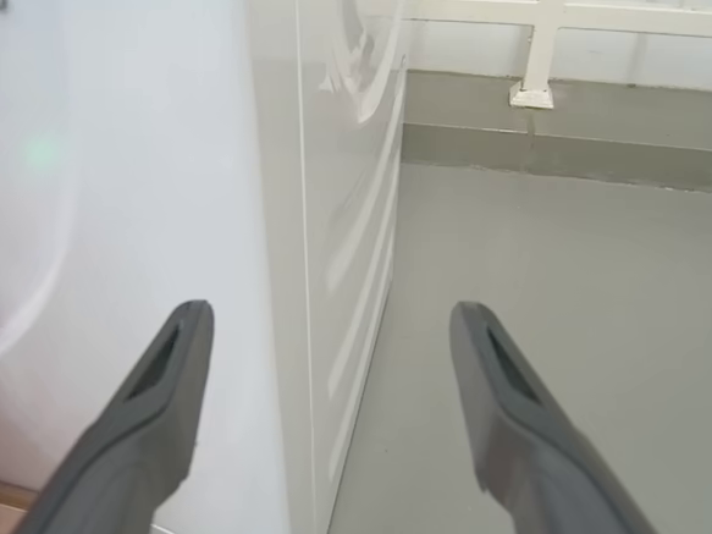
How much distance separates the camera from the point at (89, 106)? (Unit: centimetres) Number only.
20.7
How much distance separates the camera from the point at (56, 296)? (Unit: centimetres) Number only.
27.0
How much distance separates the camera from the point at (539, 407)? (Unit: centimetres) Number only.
8.4
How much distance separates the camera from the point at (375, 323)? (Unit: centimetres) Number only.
65.4
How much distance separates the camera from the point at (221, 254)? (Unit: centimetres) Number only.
23.6
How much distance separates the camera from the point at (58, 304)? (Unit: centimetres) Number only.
27.2
